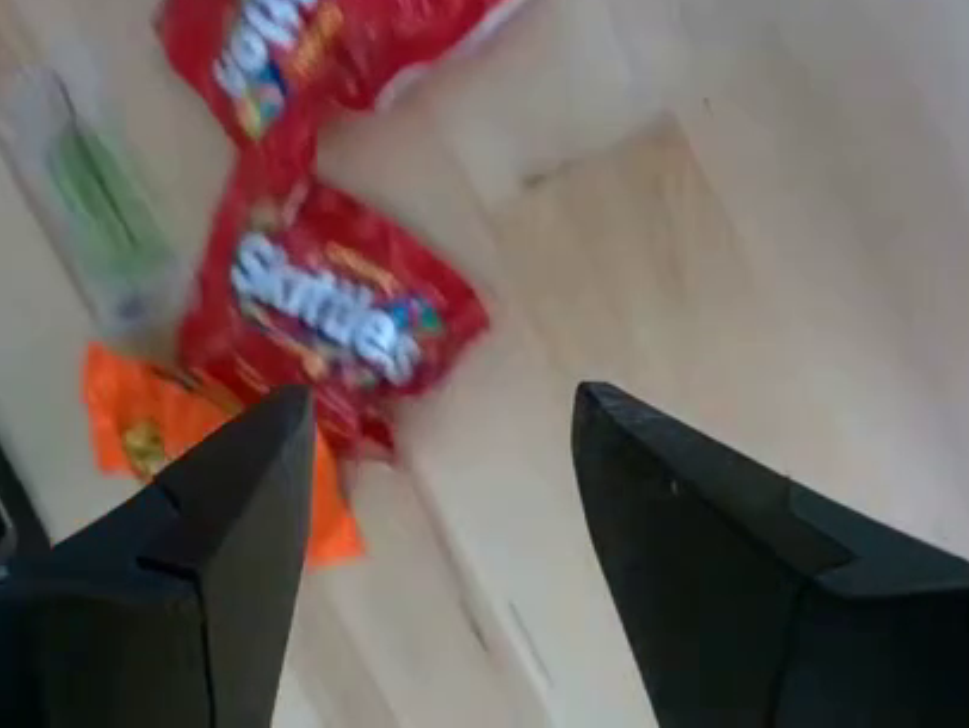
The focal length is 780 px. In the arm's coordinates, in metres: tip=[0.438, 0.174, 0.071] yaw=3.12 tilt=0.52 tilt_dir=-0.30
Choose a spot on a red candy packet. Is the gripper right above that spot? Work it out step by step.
Red candy packet: pixel (332, 309)
Spot straight below the gripper: (594, 320)
Error right in the image ≈ -0.055 m
Error up in the image ≈ 0.000 m
Image right, in the arm's axes = (cos(yaw), sin(yaw)) = (cos(3.12), sin(3.12)) = (-1.000, 0.022)
Image up, in the arm's axes = (-sin(yaw), cos(yaw)) = (-0.022, -1.000)
Move = error right × image right + error up × image up = -0.055 × (-1.000, 0.022) + 0.000 × (-0.022, -1.000) = (0.055, -0.001) m
Goal = tip + move = (0.438, 0.174) + (0.055, -0.001) = (0.493, 0.173) m
Length of the move = √(0.055² + (-0.001)²) = 0.055 m
Lined up (within 0.02 m)? 0.055 ≥ 0.02, so no
